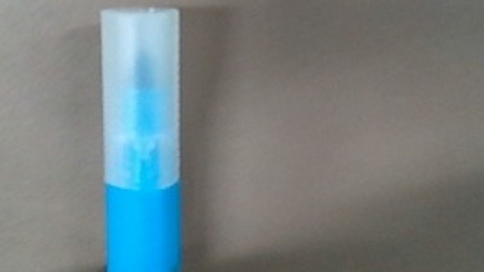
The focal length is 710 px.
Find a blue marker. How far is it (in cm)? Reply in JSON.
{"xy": [140, 39], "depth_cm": 13.4}
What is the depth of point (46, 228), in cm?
16.9
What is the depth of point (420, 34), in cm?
15.9
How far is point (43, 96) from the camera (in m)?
0.17
